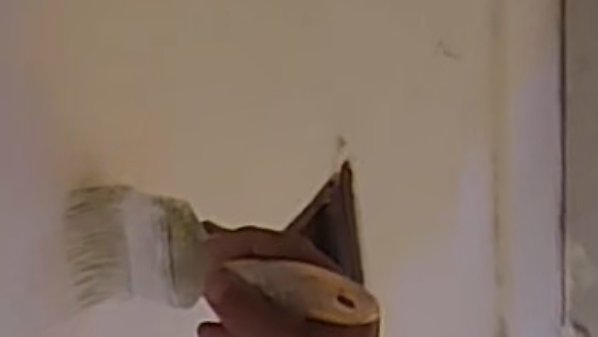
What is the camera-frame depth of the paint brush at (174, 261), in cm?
56.6
